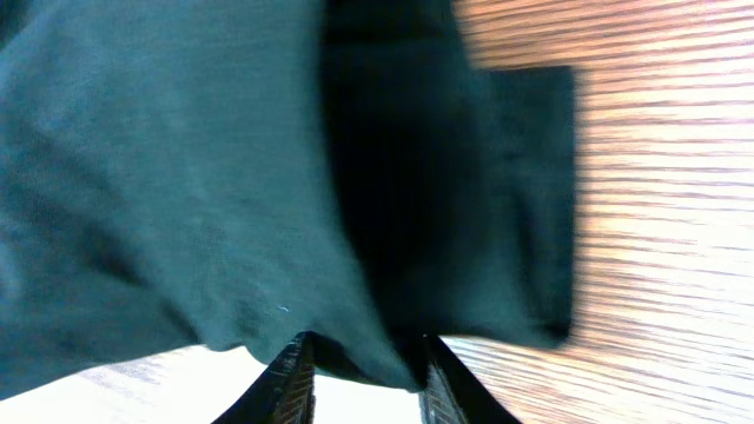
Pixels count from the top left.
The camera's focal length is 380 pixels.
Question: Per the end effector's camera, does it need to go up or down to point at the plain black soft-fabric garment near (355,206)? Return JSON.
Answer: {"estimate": "up"}

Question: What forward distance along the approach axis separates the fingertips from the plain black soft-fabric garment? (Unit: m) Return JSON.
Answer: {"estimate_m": 0.03}

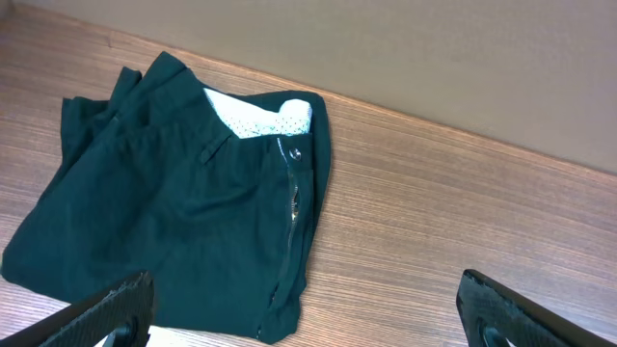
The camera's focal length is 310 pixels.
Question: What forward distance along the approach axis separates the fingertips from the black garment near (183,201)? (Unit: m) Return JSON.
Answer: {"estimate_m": 0.20}

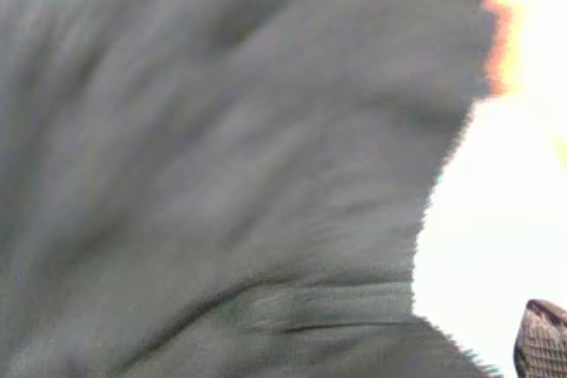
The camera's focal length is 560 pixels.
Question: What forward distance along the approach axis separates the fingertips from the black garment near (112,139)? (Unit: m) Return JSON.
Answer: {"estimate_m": 0.09}

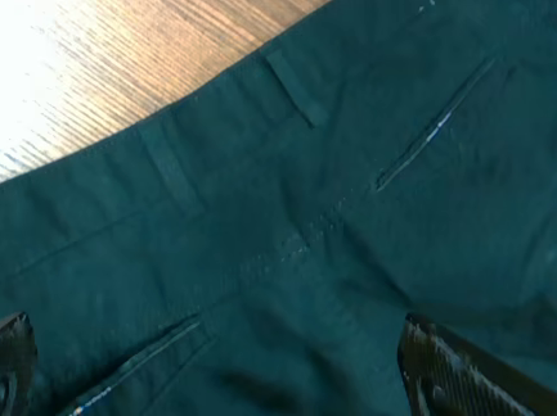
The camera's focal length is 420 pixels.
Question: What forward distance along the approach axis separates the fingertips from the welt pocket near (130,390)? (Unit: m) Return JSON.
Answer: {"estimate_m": 0.06}

